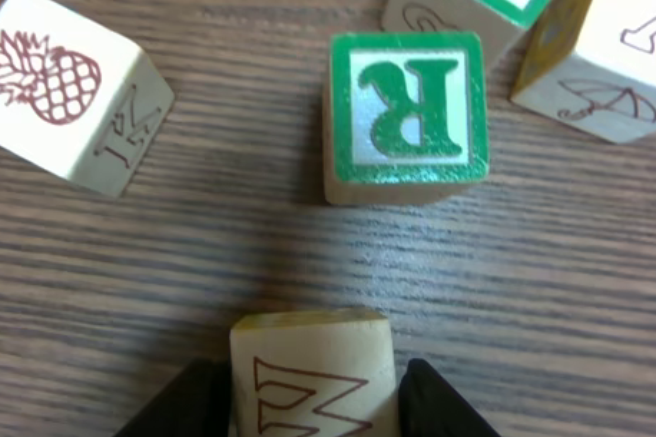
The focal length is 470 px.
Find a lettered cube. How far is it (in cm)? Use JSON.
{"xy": [406, 115], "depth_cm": 8.8}
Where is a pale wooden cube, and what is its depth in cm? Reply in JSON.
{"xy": [62, 93], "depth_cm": 9.0}
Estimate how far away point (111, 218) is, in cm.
12.0
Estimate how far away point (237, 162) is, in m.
0.122
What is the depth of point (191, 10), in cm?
12.6
